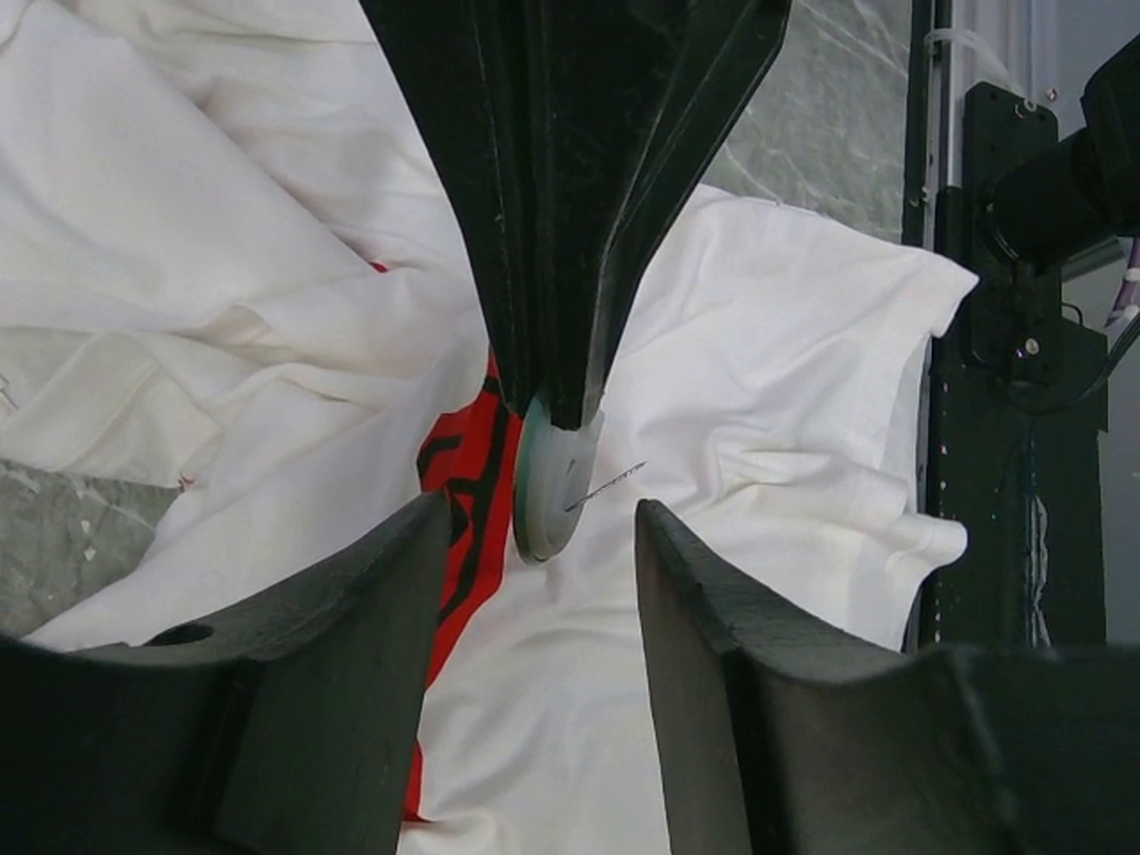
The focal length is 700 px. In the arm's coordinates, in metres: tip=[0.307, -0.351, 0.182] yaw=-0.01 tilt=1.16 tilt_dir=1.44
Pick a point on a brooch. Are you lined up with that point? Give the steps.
Brooch: at (549, 481)
Spot straight below the gripper: (540, 514)
Error right in the image ≈ -0.004 m
Error up in the image ≈ 0.002 m
Image right, in the arm's axes = (cos(yaw), sin(yaw)) = (cos(-0.01), sin(-0.01)) = (1.000, -0.010)
Image up, in the arm's axes = (-sin(yaw), cos(yaw)) = (0.010, 1.000)
Move = error right × image right + error up × image up = -0.004 × (1.000, -0.010) + 0.002 × (0.010, 1.000) = (-0.004, 0.002) m
Target = tip + move = (0.307, -0.351) + (-0.004, 0.002) = (0.303, -0.349) m
Distance to move = √((-0.004)² + 0.002²) = 0.004 m
Lined up (within 0.02 m)? 0.004 < 0.02, so yes
